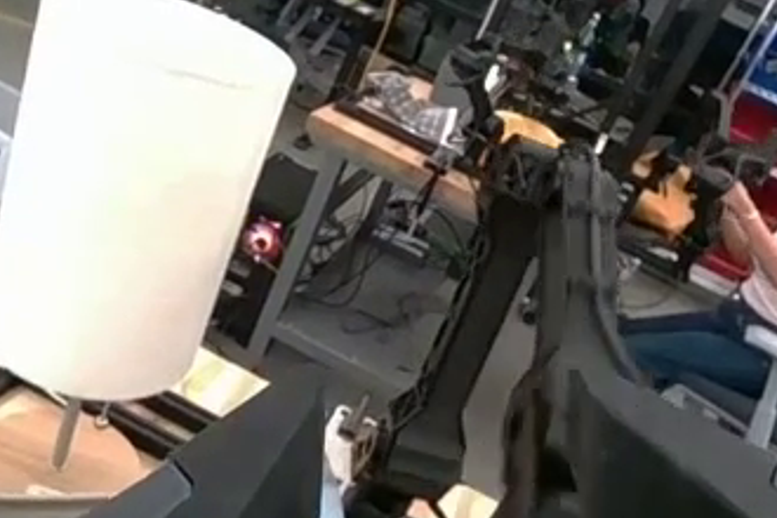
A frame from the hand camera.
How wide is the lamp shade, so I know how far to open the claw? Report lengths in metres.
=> approximately 0.15 metres
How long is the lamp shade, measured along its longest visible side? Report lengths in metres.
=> approximately 0.28 metres
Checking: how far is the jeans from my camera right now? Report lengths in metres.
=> approximately 2.40 metres
